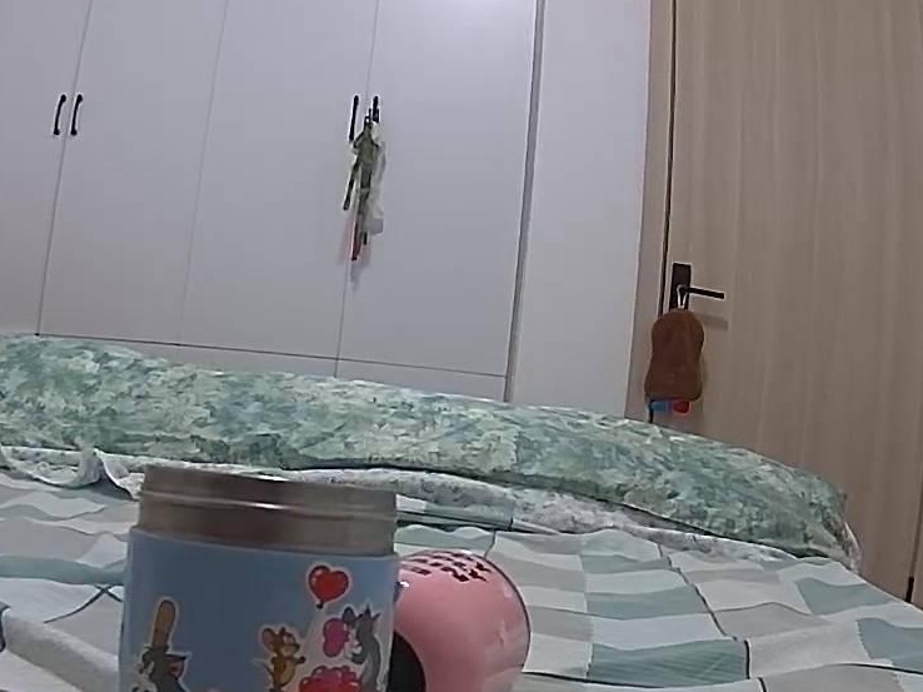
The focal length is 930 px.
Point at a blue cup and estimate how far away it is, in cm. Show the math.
Location: (257, 606)
Endpoints: (120, 663), (384, 689)
Span in the image = sqrt((384 - 120)^2 + (689 - 663)^2) = 265 px
Physical span ≈ 7.5 cm
Distance from the camera = focal length * physical span / span in the image = 930 * 7.5 / 265 = 26.3 cm
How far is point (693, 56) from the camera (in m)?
2.173
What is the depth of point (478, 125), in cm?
226.8
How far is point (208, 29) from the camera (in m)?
2.358
